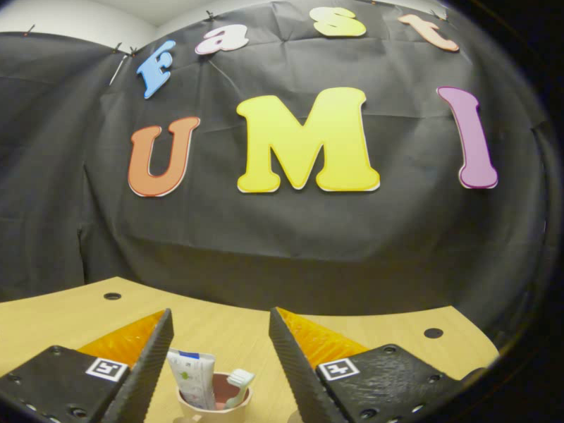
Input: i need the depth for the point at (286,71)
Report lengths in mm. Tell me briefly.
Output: The distance from the camera to the point at (286,71) is 591 mm.
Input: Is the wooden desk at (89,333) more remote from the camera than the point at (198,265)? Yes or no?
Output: no
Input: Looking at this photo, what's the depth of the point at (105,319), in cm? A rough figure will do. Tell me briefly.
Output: The distance from the camera to the point at (105,319) is 36 cm.
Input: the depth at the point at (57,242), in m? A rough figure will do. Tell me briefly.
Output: Measured from the camera, the point at (57,242) is 0.56 m away.
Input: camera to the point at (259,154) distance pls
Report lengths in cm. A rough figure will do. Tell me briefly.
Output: The point at (259,154) is at a depth of 58 cm.
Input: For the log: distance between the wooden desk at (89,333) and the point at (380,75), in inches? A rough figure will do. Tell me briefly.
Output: Going straight from the wooden desk at (89,333) to the point at (380,75) covers 41 in.
